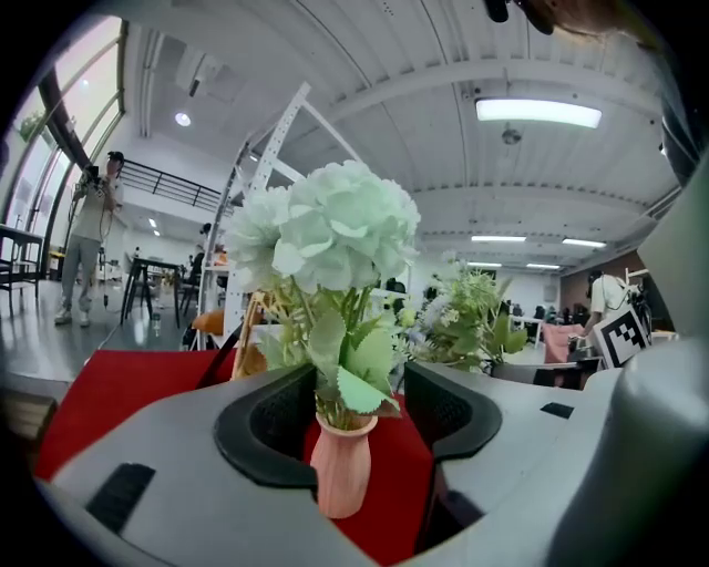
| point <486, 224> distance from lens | 124.2 inches |
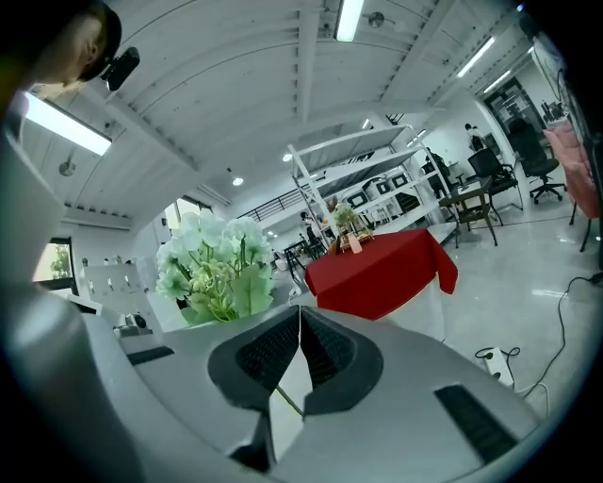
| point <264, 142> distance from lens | 79.5 inches |
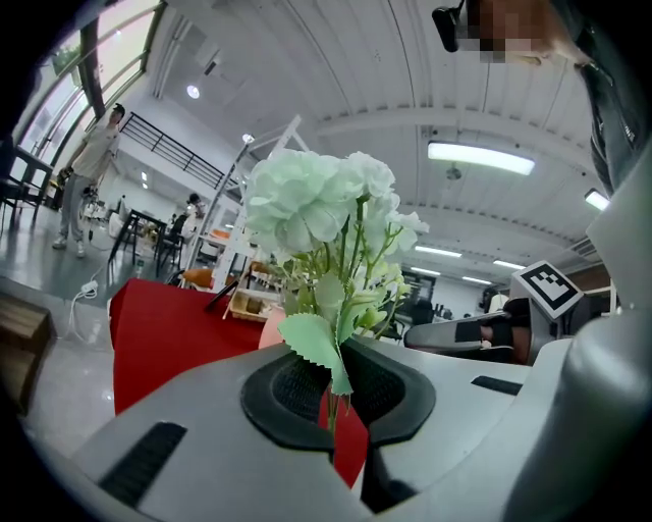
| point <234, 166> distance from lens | 41.7 inches |
